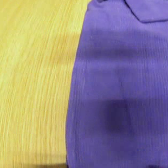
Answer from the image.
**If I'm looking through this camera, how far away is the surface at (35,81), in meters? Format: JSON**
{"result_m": 0.211}

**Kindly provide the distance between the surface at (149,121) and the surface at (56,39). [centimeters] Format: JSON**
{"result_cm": 17.6}

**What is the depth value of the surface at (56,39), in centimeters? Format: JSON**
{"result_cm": 24.1}

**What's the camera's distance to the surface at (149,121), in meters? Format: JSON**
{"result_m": 0.161}

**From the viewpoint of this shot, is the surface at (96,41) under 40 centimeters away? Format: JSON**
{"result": true}

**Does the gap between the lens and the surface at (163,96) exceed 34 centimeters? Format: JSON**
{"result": false}

